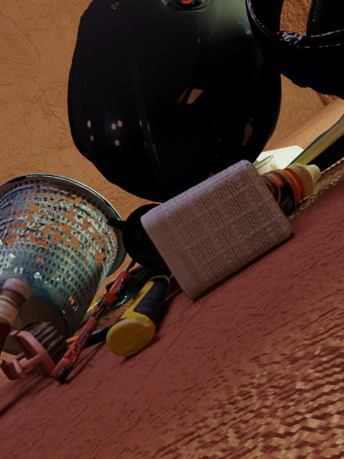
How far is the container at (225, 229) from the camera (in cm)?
55.1
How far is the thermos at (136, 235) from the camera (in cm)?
73.1
